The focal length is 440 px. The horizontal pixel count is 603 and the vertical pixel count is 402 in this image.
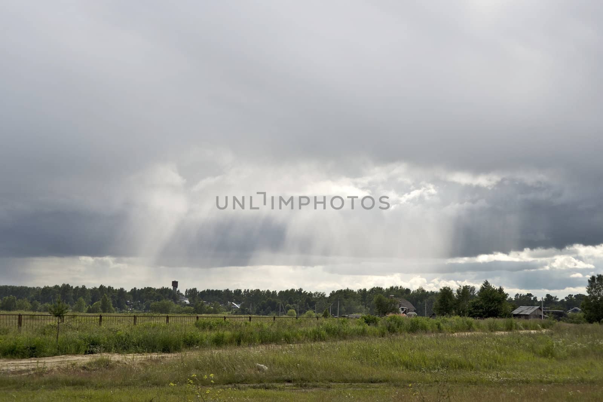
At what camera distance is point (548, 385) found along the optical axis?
15.3 metres

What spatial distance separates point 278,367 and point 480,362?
887 centimetres

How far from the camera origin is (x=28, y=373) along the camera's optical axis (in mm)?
16328

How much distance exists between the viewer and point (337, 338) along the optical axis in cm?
3027

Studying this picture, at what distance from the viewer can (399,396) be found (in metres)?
12.7

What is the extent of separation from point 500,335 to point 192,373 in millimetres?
25385

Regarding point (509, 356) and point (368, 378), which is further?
point (509, 356)

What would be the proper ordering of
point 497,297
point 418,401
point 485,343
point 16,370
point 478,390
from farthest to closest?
point 497,297, point 485,343, point 16,370, point 478,390, point 418,401

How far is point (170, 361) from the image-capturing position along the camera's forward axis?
754 inches

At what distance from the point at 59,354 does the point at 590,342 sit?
2951 cm

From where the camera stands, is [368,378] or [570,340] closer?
[368,378]

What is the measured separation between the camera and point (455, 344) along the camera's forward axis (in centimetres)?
2355

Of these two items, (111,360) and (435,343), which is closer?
(111,360)

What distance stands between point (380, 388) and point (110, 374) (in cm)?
969

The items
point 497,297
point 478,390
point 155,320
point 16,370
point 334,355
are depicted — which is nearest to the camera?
point 478,390

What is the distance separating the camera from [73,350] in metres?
22.3

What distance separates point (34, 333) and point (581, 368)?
30205 millimetres

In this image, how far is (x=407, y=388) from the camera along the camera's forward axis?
14.6m

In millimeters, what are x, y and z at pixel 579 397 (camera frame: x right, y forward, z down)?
(8028, 12820, 5682)

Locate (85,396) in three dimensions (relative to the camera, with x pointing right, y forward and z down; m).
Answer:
(-6.33, 13.01, 5.73)

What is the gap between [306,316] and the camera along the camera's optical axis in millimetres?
66312

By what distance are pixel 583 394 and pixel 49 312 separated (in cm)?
3042

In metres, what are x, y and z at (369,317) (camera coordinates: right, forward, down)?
(6.32, 41.00, 10.79)
